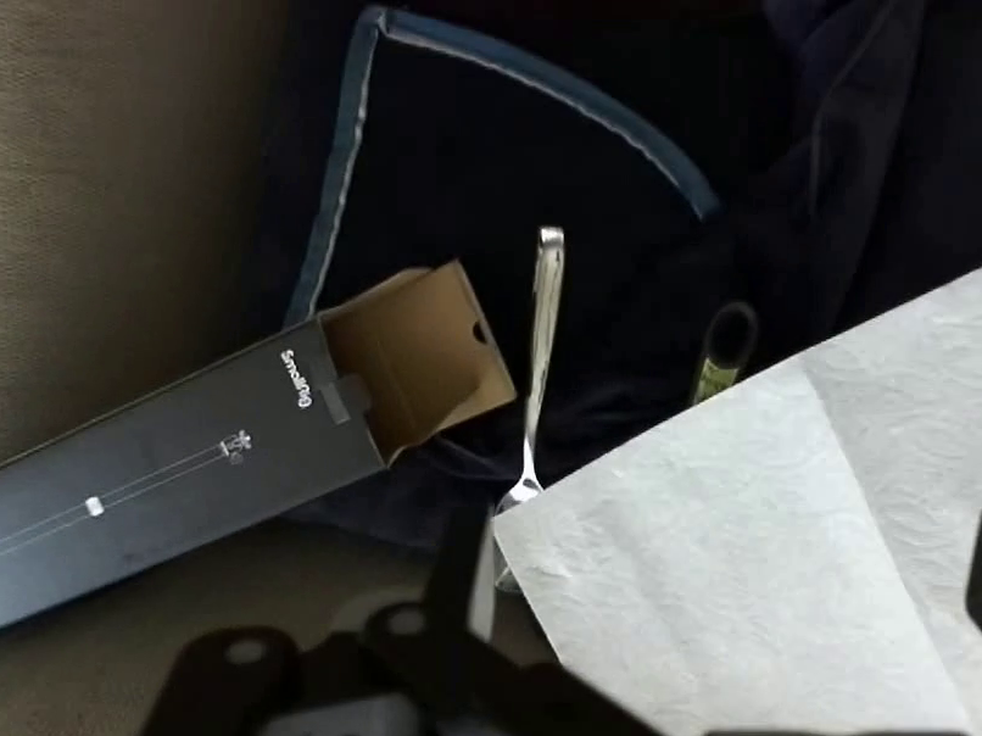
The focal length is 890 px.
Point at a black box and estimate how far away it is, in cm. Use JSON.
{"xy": [290, 418], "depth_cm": 46.7}
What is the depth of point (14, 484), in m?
0.525
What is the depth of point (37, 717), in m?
0.541
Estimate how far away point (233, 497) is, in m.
0.487
